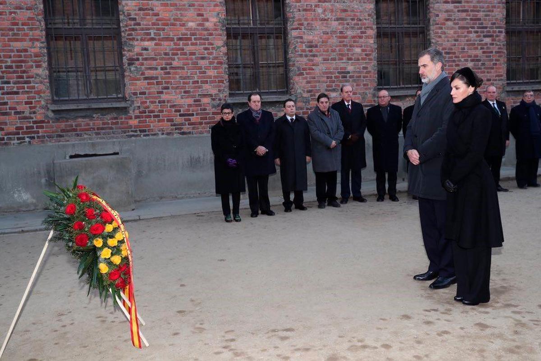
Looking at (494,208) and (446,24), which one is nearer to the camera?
(494,208)

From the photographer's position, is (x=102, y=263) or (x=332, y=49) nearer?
(x=102, y=263)

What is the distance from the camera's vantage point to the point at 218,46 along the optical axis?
11367 millimetres

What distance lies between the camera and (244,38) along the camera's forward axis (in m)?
11.9

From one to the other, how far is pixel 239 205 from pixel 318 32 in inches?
156

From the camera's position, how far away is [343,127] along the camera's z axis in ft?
34.0

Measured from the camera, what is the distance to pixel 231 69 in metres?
11.8

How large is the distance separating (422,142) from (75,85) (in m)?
7.16

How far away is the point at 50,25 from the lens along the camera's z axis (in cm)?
1071

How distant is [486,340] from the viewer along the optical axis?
433cm

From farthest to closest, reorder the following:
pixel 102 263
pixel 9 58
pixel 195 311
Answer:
pixel 9 58 > pixel 195 311 > pixel 102 263

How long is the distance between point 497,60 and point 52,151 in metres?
8.85

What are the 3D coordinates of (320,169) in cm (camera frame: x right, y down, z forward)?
(79, -18, 1011)

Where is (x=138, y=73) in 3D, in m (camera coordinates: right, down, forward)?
(-2.24, -1.81, 10.95)

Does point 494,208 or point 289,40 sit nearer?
point 494,208

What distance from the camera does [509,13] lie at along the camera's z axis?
13648 millimetres

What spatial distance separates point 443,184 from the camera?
5.22 meters

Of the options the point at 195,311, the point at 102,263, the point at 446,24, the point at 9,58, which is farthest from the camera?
the point at 446,24

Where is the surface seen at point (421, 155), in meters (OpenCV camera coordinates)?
(1.32, -0.22, 5.63)

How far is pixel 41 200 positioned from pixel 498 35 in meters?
9.38

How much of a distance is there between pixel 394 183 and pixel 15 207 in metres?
6.13

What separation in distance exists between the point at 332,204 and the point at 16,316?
647 cm

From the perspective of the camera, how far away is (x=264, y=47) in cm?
1199
